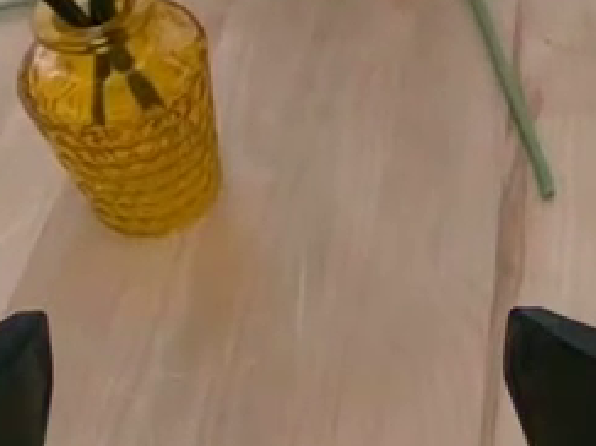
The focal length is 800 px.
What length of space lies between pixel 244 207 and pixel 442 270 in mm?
86

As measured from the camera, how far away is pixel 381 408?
282 millimetres

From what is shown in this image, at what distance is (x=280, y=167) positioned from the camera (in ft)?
1.15

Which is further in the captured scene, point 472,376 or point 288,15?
point 288,15

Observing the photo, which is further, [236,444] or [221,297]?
[221,297]

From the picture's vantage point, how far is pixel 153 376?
29.5 centimetres

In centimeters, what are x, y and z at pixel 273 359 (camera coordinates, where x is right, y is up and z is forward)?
(-1.0, -5.0, 29.6)

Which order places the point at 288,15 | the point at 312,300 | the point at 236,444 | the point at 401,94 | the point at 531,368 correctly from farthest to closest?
the point at 288,15
the point at 401,94
the point at 312,300
the point at 236,444
the point at 531,368

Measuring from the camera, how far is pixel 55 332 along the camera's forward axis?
0.31 m

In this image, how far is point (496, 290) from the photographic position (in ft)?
1.00

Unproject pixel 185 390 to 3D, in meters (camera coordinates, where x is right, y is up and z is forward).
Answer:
(-0.042, -0.062, 0.291)

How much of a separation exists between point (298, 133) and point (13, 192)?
0.439 feet

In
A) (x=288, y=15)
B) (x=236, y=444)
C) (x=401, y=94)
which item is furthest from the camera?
(x=288, y=15)

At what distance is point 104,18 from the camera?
0.26 m

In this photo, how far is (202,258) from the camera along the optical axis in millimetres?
326

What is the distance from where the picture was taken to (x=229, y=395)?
0.949 ft

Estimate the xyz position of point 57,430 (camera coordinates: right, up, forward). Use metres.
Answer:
(-0.089, -0.077, 0.285)

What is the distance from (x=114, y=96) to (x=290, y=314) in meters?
0.11

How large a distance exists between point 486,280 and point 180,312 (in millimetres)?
117

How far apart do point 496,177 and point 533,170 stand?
0.01 metres

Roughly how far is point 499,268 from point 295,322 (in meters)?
0.08

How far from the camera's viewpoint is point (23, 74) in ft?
0.93

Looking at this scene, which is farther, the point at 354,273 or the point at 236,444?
the point at 354,273
